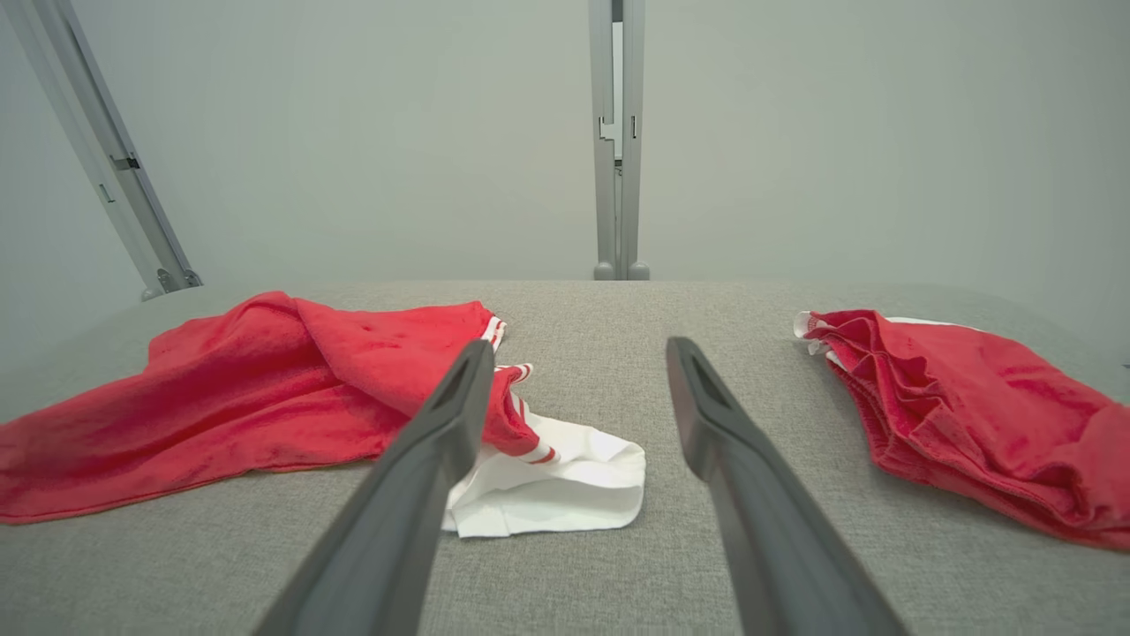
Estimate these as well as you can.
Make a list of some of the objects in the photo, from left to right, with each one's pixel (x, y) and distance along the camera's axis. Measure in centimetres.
1. red cloth: [277, 382]; 30.4 cm
2. white cloth: [594, 480]; 21.8 cm
3. red cloth: [982, 417]; 21.4 cm

